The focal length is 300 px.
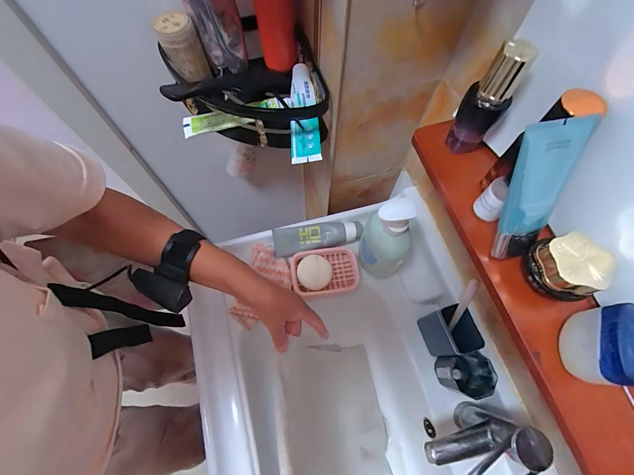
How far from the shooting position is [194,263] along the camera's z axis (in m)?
0.370

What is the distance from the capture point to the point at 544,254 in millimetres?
258

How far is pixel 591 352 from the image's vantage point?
0.233 meters

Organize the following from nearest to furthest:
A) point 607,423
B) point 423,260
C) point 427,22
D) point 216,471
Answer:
1. point 607,423
2. point 427,22
3. point 216,471
4. point 423,260

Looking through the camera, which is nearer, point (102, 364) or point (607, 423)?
point (607, 423)

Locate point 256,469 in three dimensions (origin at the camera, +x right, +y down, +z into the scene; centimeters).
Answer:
(-9.6, 36.8, 47.6)

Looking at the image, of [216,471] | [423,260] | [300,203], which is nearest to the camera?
[216,471]

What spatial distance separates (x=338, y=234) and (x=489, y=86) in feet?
1.151

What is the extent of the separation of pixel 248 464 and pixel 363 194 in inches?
20.75

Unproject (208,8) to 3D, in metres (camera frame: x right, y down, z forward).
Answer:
(-0.146, -0.309, 0.404)

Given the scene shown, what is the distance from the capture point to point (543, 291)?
26.6 cm

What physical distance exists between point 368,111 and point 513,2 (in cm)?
20.0

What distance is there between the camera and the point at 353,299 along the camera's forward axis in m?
0.582

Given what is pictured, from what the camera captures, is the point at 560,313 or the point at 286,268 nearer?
the point at 560,313

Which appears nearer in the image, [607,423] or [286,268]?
[607,423]

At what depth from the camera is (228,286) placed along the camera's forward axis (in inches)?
14.79

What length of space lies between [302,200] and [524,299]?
2.278 ft

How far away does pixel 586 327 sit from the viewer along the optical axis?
9.47 inches

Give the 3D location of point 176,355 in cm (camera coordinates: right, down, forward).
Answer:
(-33.4, 28.1, 71.6)

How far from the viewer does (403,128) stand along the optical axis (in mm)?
502

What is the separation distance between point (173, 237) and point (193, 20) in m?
0.316

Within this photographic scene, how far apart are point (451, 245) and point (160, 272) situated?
1.522 ft

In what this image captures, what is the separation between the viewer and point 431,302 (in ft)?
1.808
